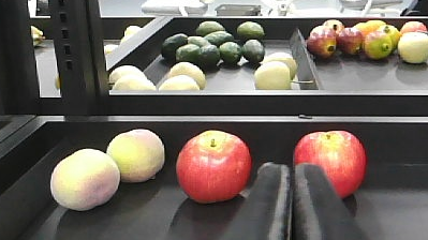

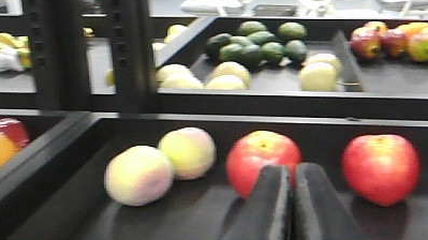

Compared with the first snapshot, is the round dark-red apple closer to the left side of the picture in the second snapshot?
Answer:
no
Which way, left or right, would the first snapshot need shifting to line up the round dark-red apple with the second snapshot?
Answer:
right
